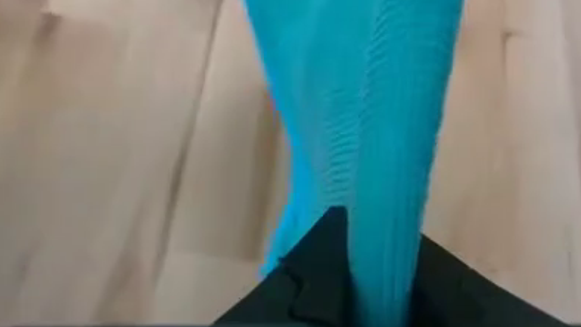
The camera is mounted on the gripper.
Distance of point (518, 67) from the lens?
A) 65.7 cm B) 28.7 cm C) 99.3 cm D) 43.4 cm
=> B)
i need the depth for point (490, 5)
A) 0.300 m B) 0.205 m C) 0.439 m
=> A)
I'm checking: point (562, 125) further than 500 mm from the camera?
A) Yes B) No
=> B)
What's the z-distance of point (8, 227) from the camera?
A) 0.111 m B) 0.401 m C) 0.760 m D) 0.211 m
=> D)
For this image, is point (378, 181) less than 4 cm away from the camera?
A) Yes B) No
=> B)
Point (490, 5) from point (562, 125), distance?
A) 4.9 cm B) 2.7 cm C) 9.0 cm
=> C)
